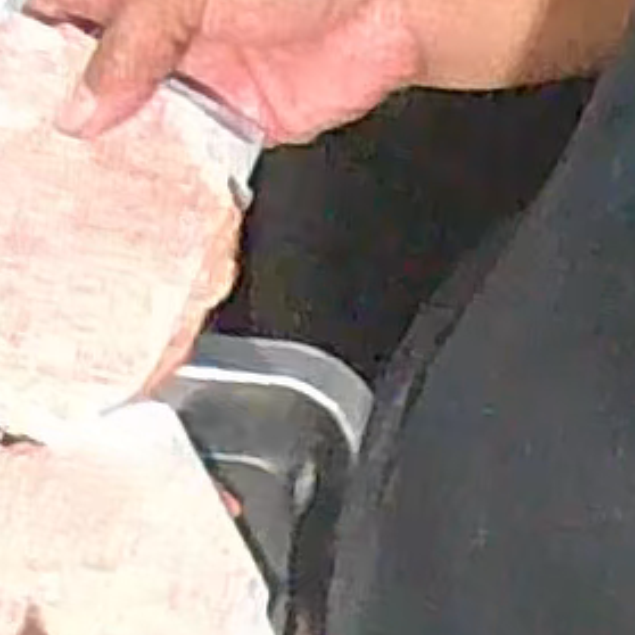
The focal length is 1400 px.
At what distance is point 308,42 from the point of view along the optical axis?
367 millimetres

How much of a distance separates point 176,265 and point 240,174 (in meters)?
0.031

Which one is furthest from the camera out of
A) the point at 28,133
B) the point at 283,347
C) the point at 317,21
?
the point at 283,347

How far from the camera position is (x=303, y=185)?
0.438 metres

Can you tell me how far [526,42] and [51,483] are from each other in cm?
21.6

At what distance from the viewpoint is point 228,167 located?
0.394 metres

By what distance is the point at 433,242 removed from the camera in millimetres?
442

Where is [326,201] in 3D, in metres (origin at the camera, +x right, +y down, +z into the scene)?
(0.003, -0.036, 0.440)

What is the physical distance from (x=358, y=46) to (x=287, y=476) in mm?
176

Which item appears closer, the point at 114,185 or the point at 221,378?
the point at 114,185

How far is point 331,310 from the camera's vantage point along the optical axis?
1.490 ft

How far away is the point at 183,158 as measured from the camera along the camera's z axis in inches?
15.59

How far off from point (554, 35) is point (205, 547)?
206 millimetres

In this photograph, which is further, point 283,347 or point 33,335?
point 283,347

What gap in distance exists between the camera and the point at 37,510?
464 mm

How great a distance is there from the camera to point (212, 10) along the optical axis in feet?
1.188

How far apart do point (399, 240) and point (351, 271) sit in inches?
0.74

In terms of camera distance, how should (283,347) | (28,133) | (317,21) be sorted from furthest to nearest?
(283,347) → (28,133) → (317,21)

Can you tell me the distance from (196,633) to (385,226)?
14.8 cm

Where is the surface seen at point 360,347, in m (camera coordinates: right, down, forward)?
(0.014, 0.010, 0.457)

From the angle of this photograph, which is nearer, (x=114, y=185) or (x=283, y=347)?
(x=114, y=185)

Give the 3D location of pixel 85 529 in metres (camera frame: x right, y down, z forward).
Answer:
(-0.078, 0.071, 0.466)

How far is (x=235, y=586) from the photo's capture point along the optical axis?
464 mm
